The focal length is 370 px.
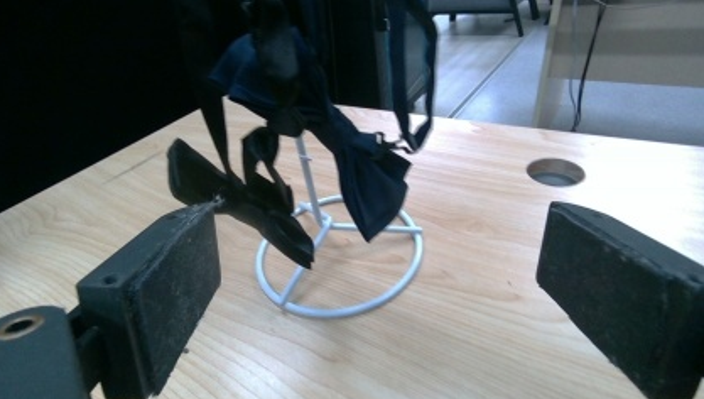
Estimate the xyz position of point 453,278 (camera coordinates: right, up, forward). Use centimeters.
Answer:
(7.3, -5.7, 26.5)

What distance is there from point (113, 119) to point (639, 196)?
1.199 m

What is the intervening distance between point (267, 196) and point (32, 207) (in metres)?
0.418

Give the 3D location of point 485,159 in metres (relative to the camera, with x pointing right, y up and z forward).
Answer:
(0.138, 0.041, 0.380)

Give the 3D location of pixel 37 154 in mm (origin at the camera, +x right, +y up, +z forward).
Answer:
(-792, 113, 912)

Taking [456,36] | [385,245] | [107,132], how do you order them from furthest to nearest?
[456,36], [107,132], [385,245]

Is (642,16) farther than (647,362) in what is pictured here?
Yes

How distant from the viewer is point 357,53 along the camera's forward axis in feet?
4.727

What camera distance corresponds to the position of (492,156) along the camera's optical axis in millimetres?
384

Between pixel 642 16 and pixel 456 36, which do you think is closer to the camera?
pixel 642 16

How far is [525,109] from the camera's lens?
1834 millimetres

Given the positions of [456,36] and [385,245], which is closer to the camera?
[385,245]

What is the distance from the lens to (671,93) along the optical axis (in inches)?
69.32

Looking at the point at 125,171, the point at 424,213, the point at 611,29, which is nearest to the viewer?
the point at 424,213

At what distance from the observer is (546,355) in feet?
0.694

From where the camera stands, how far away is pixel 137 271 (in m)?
0.063

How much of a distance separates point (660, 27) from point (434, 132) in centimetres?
111.2

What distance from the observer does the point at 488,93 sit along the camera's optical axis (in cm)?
204.6

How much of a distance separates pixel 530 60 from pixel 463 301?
256.9 cm

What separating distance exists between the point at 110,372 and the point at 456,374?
193mm

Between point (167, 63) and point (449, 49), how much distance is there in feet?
7.288

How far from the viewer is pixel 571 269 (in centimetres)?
8.4

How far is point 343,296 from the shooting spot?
0.868 feet
